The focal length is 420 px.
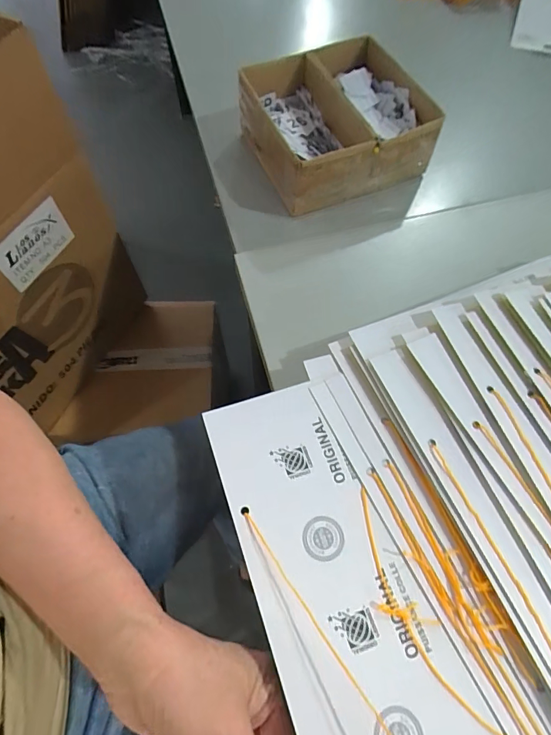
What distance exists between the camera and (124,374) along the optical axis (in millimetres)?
803

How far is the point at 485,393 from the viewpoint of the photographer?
303 mm

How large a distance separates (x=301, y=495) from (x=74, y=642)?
162mm

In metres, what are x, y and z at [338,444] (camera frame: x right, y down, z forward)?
(0.047, 0.057, 0.310)

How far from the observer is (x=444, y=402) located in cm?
30.6

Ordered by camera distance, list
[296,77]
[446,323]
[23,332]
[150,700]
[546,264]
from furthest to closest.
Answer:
1. [23,332]
2. [296,77]
3. [546,264]
4. [446,323]
5. [150,700]

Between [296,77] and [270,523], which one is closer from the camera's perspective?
[270,523]

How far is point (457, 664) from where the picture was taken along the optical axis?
0.828 ft

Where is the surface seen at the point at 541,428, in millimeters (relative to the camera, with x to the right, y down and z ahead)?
(188, 43, 293)

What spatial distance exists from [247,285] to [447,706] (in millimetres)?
362

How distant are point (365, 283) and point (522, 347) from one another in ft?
0.57

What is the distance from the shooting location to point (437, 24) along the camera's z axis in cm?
64.3

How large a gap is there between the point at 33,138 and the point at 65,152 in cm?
4.1

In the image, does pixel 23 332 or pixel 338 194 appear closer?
pixel 338 194

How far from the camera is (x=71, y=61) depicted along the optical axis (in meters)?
1.54

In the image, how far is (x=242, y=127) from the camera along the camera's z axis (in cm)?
48.0

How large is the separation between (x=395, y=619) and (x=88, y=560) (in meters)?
0.19

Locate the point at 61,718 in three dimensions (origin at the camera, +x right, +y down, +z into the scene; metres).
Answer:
(-0.152, 0.249, 0.296)

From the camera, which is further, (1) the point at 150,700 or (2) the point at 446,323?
(2) the point at 446,323

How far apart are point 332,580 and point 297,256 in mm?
303

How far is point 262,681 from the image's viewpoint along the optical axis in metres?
0.25

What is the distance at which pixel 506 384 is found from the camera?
305 millimetres

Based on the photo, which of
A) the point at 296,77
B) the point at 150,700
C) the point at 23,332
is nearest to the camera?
the point at 150,700
